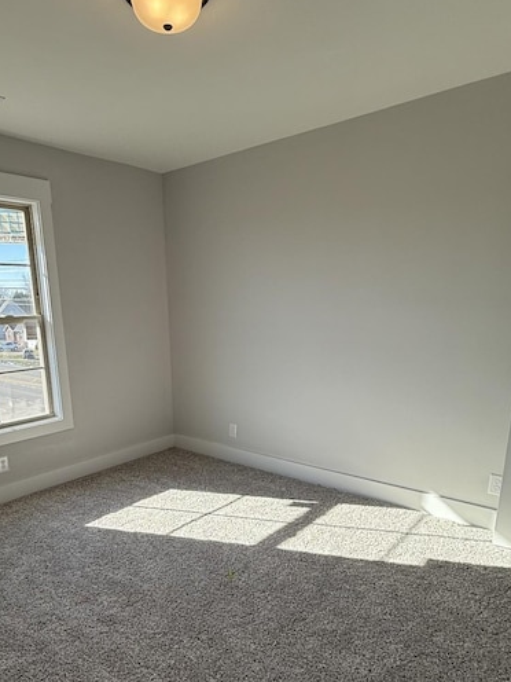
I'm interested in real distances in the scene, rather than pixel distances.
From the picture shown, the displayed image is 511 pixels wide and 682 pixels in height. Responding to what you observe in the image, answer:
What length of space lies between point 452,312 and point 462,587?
1.60 metres

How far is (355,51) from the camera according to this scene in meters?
2.57

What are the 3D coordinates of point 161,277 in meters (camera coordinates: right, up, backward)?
(-0.89, 0.54, -4.51)

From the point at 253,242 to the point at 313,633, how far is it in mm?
2878

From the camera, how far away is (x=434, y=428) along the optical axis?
318 centimetres

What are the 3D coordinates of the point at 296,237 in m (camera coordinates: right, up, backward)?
(0.27, 0.71, -3.74)

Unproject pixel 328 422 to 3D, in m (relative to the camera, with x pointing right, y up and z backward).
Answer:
(0.55, -0.66, -3.65)

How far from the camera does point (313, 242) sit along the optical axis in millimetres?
3661

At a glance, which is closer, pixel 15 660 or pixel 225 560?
pixel 15 660

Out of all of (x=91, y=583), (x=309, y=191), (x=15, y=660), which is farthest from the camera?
(x=309, y=191)

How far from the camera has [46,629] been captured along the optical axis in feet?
6.21

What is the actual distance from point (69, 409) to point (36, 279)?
1.02 metres

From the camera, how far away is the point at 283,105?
10.4ft

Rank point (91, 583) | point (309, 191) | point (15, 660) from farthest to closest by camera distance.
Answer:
1. point (309, 191)
2. point (91, 583)
3. point (15, 660)

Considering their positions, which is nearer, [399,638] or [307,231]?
[399,638]

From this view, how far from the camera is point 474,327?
3041 millimetres

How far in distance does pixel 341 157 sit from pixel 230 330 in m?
1.49

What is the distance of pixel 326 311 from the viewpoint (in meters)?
3.64

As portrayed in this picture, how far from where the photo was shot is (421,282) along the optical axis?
323 cm

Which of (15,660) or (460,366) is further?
(460,366)

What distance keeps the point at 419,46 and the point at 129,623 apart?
2988 millimetres

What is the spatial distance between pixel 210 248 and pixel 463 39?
2.20 m

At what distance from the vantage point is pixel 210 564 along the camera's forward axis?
8.20 feet
